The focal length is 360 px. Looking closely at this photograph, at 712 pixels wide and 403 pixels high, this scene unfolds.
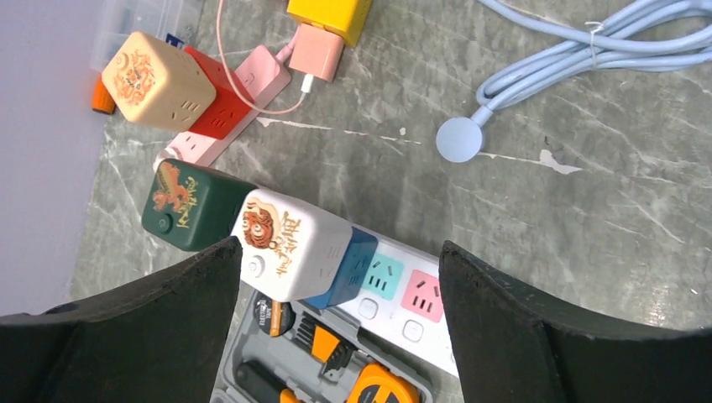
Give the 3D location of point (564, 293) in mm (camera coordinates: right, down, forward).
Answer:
(164, 70, 282)

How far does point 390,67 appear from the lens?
0.35m

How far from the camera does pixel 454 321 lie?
12.5 centimetres

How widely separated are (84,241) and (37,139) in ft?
0.50

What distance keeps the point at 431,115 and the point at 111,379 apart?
12.29 inches

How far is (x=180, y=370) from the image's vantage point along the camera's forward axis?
9.7 cm

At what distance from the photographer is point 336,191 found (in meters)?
0.37

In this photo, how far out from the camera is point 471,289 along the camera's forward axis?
10.8 cm

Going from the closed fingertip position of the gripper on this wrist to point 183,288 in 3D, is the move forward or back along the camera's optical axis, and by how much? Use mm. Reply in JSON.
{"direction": "back", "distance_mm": 52}

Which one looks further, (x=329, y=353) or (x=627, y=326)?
(x=329, y=353)

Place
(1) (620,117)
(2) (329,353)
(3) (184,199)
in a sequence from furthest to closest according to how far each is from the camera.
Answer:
(2) (329,353)
(1) (620,117)
(3) (184,199)

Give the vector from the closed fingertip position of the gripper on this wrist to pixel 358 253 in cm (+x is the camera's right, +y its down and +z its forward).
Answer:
(0.8, 2.1, 13.1)

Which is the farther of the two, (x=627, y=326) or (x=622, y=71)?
(x=622, y=71)

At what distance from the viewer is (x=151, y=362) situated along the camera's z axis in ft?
0.27

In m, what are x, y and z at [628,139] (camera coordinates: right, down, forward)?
(0.208, -0.049, 0.272)

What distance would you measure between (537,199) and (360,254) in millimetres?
151

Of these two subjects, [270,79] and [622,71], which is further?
[270,79]

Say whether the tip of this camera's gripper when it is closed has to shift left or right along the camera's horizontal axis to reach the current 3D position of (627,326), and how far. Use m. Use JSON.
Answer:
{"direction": "right", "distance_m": 0.059}

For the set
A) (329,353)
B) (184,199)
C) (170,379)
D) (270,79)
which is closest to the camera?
(170,379)

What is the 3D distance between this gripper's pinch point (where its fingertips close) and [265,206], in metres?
0.09

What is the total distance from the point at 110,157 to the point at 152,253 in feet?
0.54

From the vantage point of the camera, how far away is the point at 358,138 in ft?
1.19

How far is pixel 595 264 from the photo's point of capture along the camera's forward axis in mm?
275

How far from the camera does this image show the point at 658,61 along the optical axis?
255 millimetres

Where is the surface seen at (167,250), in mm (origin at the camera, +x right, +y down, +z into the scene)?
(-238, 59, 458)

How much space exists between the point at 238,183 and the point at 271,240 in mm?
75

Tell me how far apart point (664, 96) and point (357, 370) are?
1.077 ft
